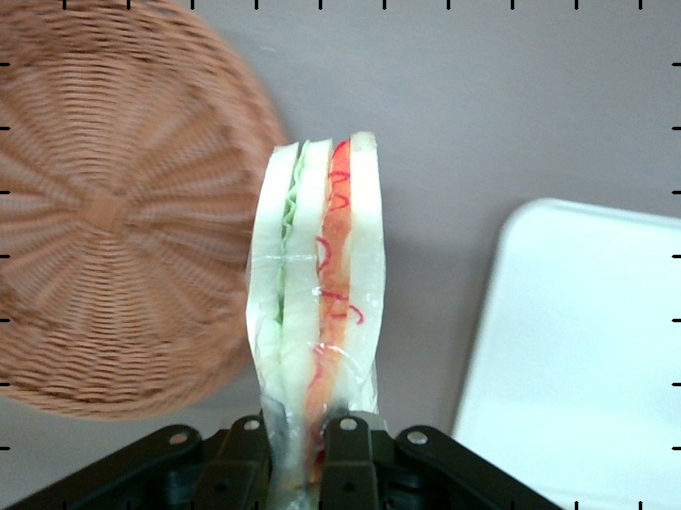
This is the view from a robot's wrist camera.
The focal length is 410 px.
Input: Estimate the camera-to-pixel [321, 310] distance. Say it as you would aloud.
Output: One hundred thirty-three millimetres.
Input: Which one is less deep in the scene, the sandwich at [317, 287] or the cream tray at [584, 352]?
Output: The sandwich.
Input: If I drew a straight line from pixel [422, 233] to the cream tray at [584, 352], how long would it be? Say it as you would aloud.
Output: One hundred sixty-six millimetres.
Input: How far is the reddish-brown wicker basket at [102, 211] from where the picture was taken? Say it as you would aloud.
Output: Three hundred four millimetres.
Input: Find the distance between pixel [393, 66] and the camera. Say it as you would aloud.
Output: Two hundred ninety-one millimetres.
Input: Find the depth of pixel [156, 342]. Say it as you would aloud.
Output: Three hundred twenty-six millimetres.
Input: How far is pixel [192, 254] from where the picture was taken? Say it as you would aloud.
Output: Three hundred nine millimetres.
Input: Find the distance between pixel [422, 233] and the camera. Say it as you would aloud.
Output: Three hundred sixteen millimetres.
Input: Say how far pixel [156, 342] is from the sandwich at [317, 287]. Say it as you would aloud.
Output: Two hundred forty-two millimetres.
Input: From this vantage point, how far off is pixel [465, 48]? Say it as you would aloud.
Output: Two hundred eighty-eight millimetres.
